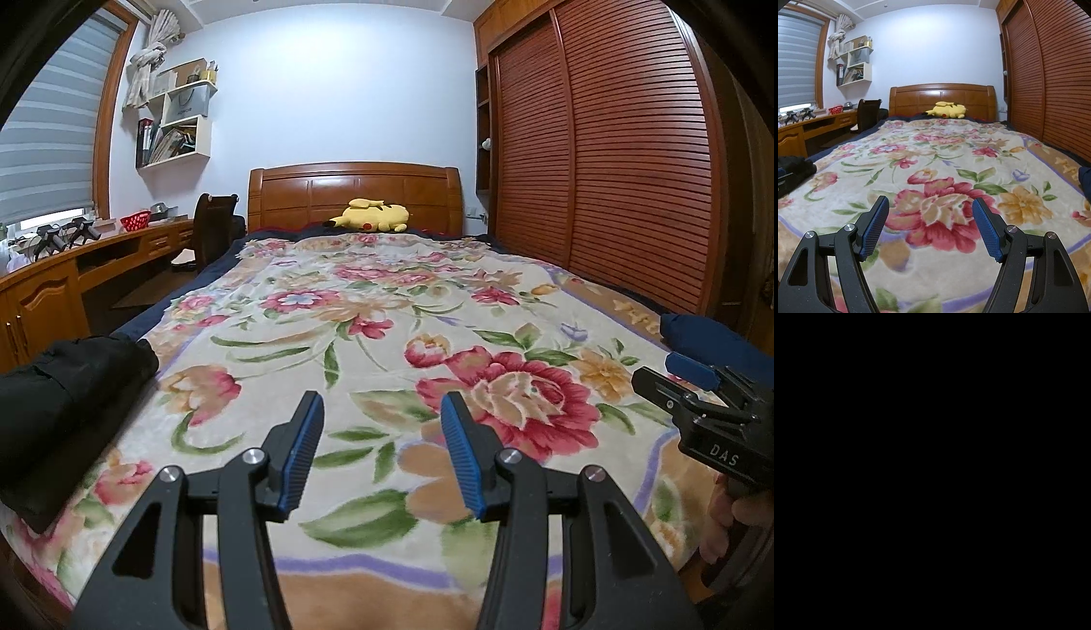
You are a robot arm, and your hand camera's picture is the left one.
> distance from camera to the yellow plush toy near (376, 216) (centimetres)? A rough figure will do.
It's 170 cm away.
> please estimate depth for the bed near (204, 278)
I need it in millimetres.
The camera is 976 mm from the bed near (204, 278).
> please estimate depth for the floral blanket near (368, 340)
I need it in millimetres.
Close to 553 mm.
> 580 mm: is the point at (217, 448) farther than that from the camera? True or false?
False
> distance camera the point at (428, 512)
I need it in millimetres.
213 mm.
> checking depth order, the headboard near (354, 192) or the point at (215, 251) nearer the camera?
Going with the point at (215, 251).
